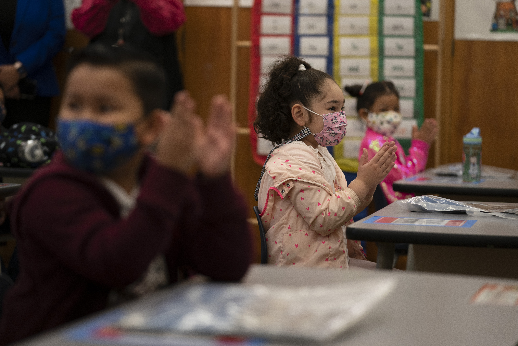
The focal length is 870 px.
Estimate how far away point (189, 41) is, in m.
3.675
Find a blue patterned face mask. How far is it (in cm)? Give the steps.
Location: (97, 145)
Edge pixels: (59, 140), (137, 149)
Apparent size = √((137 − 59)² + (149 − 140)²) = 79 px
Real size ≈ 12.5 cm
Depth = focal length × real size ÷ apparent size = 870 × 12.5 ÷ 79 = 137.7 cm
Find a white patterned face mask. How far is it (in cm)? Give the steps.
Location: (384, 122)
Edge pixels: (367, 122), (400, 122)
Apparent size = 400 − 367 = 33 px
Real size ≈ 11.4 cm
Depth = focal length × real size ÷ apparent size = 870 × 11.4 ÷ 33 = 300.5 cm
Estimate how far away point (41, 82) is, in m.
3.504
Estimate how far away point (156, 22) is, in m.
3.350
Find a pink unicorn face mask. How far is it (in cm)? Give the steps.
Location: (331, 128)
Edge pixels: (323, 146), (341, 110)
Apparent size = √((341 − 323)² + (146 − 110)²) = 40 px
Real size ≈ 10.2 cm
Depth = focal length × real size ÷ apparent size = 870 × 10.2 ÷ 40 = 221.8 cm
